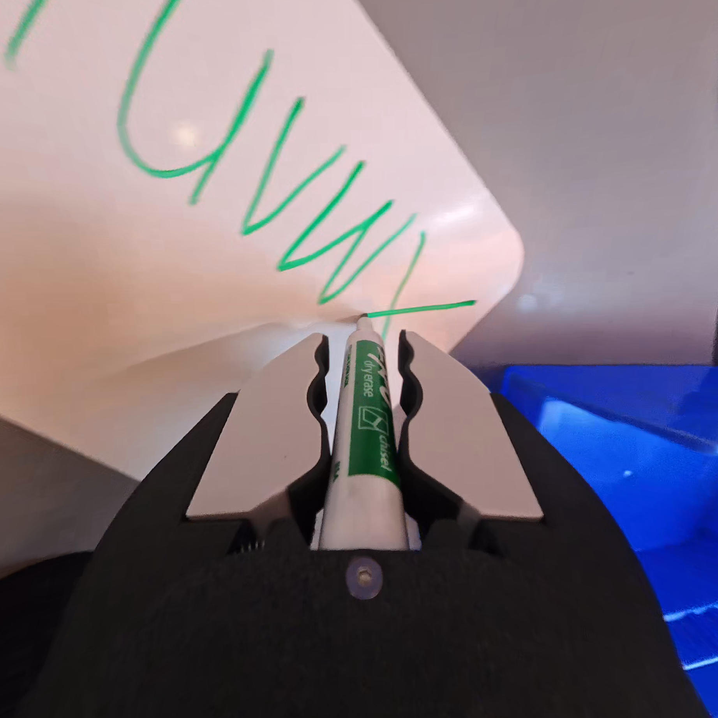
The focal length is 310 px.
is the whiteboard seen at (112,287) closer than 62 mm to the camera
1: Yes
2: No
2
is the green dry-erase marker seen at (367,429) closer than 50 mm to the camera
1: No
2: Yes
1
is point (187,510) closer than 80 mm to the camera
1: Yes
2: No
1
